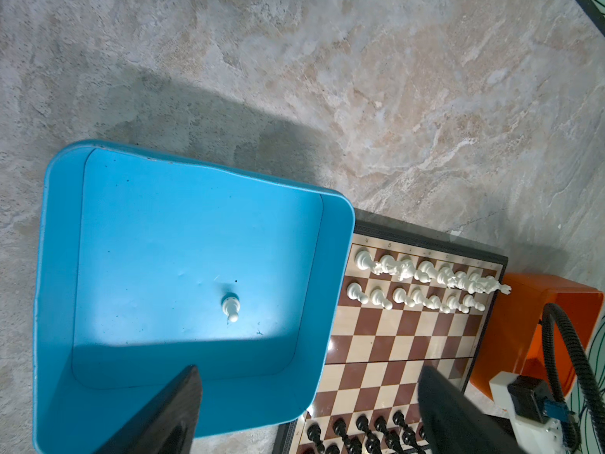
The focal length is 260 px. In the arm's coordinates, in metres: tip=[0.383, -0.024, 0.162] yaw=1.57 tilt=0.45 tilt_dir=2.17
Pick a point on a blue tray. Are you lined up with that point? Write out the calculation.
Blue tray: at (165, 233)
Going straight down, the gripper lands at: (242, 252)
Offset right in the picture: about -0.058 m
Offset up in the picture: about 0.022 m
Picture right, in the arm's axes = (cos(yaw), sin(yaw)) = (cos(1.57), sin(1.57)) = (0.001, 1.000)
Picture up, in the arm's axes = (-sin(yaw), cos(yaw)) = (-1.000, 0.001)
Move = offset right * picture right + offset up * picture up = -0.058 * (0.001, 1.000) + 0.022 * (-1.000, 0.001) = (-0.022, -0.058) m
New position = tip + move = (0.383, -0.024) + (-0.022, -0.058) = (0.361, -0.082) m
Length of the move = sqrt((-0.022)^2 + (-0.058)^2) = 0.062 m
Lined up (within 0.02 m)? 0.062 >= 0.02, so no
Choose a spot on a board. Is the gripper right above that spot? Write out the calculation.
Board: at (382, 346)
Going straight down, the gripper lands at: (242, 252)
Offset right in the picture: about 0.153 m
Offset up in the picture: about -0.121 m
Picture right, in the arm's axes = (cos(yaw), sin(yaw)) = (cos(1.57), sin(1.57)) = (0.001, 1.000)
Picture up, in the arm's axes = (-sin(yaw), cos(yaw)) = (-1.000, 0.001)
Move = offset right * picture right + offset up * picture up = 0.153 * (0.001, 1.000) + (-0.121) * (-1.000, 0.001) = (0.121, 0.153) m
New position = tip + move = (0.383, -0.024) + (0.121, 0.153) = (0.504, 0.129) m
Length of the move = sqrt(0.121^2 + 0.153^2) = 0.195 m
Lined up (within 0.02 m)? 0.195 >= 0.02, so no
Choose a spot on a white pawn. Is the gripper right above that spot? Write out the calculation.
White pawn: at (354, 291)
Going straight down, the gripper lands at: (242, 252)
Offset right in the picture: about 0.105 m
Offset up in the picture: about -0.044 m
Picture right, in the arm's axes = (cos(yaw), sin(yaw)) = (cos(1.57), sin(1.57)) = (0.001, 1.000)
Picture up, in the arm's axes = (-sin(yaw), cos(yaw)) = (-1.000, 0.001)
Move = offset right * picture right + offset up * picture up = 0.105 * (0.001, 1.000) + (-0.044) * (-1.000, 0.001) = (0.044, 0.105) m
New position = tip + move = (0.383, -0.024) + (0.044, 0.105) = (0.427, 0.081) m
Length of the move = sqrt(0.044^2 + 0.105^2) = 0.114 m
Lined up (within 0.02 m)? 0.114 >= 0.02, so no
